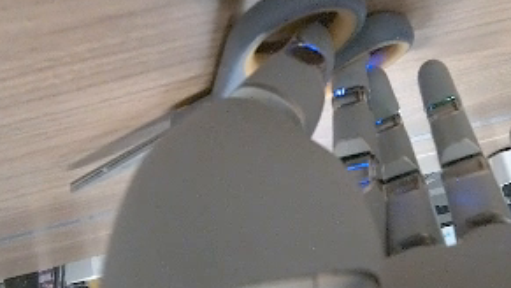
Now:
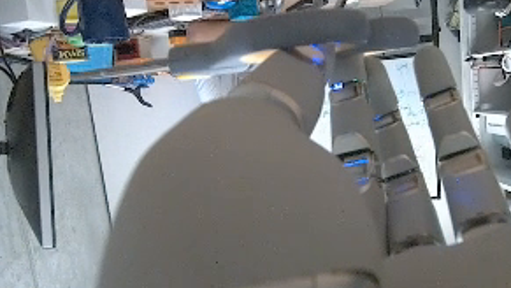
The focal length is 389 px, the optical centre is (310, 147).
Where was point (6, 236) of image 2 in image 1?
out of view
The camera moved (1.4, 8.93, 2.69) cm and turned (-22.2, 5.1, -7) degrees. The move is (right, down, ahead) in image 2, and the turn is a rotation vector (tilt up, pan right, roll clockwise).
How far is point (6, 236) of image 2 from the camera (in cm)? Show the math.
In image 1: out of view, so can't triangulate
Depth by eye ≈ 143.3 cm
